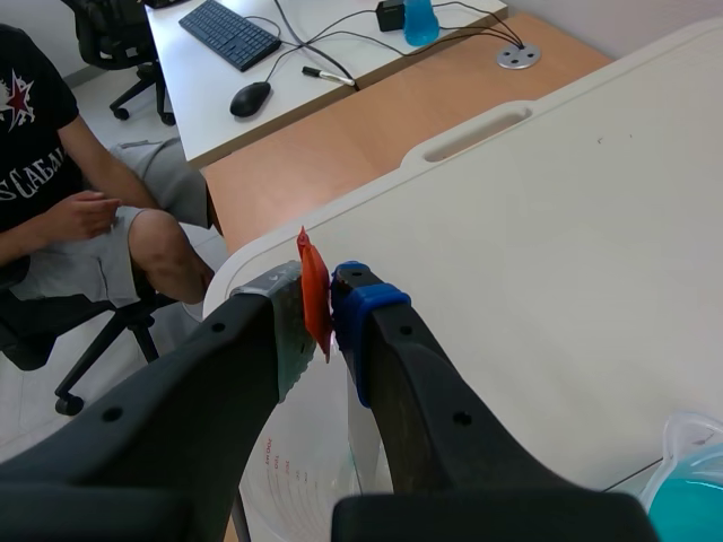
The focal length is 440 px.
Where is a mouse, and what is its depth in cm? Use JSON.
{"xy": [250, 98], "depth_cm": 83.1}
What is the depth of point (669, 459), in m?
0.21
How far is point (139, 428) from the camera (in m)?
0.06
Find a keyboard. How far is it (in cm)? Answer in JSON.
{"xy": [244, 44], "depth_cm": 96.8}
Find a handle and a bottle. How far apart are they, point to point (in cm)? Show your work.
Handle: at (511, 113), depth ~ 39.1 cm
Bottle: at (420, 19), depth ~ 80.9 cm
Gap across the image ~ 32.3 cm
Depth gap = 80.9 - 39.1 = 41.8 cm
Total distance = sqrt(gap across the image**2 + depth gap**2) = sqrt(32.3**2 + 41.8**2) = 52.8 cm
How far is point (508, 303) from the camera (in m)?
0.28
